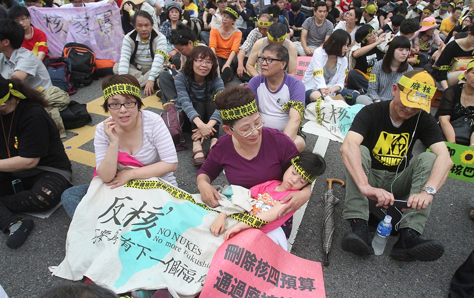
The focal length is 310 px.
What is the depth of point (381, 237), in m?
2.773
